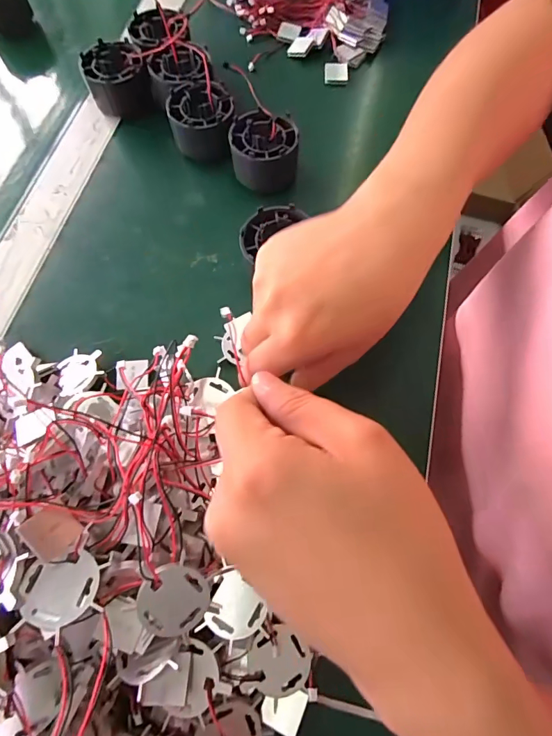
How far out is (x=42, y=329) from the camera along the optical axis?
289 mm

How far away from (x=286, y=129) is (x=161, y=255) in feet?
0.443

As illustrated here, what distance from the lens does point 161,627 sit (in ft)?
0.616

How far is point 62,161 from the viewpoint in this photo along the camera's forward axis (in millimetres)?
348

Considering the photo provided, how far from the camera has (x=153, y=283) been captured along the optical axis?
306 mm

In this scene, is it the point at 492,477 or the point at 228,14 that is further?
the point at 228,14

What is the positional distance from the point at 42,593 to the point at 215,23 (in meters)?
0.490

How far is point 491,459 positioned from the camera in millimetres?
229

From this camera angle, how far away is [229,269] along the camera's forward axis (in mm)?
309

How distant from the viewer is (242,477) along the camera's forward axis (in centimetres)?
12.5

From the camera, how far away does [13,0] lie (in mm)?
394

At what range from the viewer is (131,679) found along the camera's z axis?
0.619 ft

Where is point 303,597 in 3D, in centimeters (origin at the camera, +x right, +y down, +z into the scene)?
(0.8, 7.1, 12.8)

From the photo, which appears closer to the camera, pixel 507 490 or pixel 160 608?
pixel 160 608

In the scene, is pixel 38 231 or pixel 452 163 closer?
pixel 452 163

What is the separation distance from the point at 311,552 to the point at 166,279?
238 millimetres

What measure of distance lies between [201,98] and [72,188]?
0.127 meters

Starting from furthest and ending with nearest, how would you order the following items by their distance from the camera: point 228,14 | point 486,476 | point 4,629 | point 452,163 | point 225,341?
point 228,14 > point 225,341 > point 486,476 > point 452,163 > point 4,629

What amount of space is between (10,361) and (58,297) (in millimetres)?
57

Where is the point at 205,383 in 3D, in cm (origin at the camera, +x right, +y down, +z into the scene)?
(-4.1, 0.9, 24.2)

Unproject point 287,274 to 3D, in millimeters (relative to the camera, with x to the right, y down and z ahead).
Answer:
(6, -45, 200)

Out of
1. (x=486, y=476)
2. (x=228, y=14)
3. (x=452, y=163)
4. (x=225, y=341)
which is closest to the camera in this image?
(x=452, y=163)

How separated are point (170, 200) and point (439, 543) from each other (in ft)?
1.039
